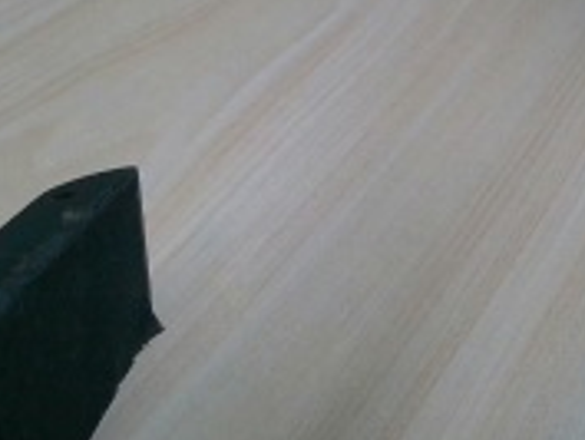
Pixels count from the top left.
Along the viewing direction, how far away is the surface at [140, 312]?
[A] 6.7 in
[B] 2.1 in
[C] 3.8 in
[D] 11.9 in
[C] 3.8 in
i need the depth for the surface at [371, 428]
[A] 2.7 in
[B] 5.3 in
[B] 5.3 in
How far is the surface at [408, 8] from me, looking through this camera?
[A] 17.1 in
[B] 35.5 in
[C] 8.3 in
[C] 8.3 in
